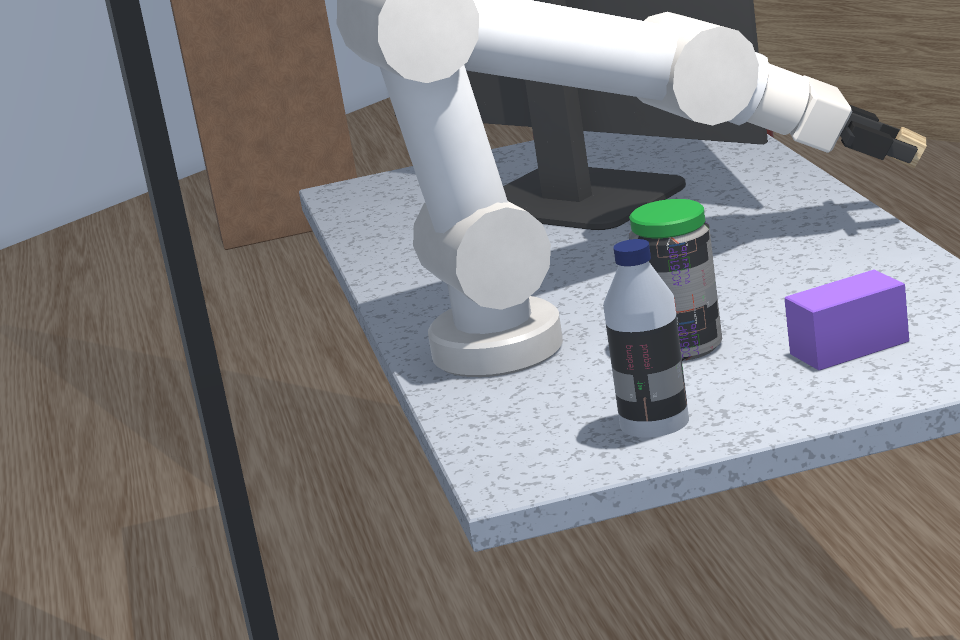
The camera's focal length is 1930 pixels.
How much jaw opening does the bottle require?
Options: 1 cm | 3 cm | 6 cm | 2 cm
6 cm
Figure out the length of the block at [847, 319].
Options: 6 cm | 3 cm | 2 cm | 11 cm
11 cm
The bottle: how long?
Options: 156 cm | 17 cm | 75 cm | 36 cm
17 cm
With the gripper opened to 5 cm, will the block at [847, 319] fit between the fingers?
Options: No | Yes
No
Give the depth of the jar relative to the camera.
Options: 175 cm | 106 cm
175 cm
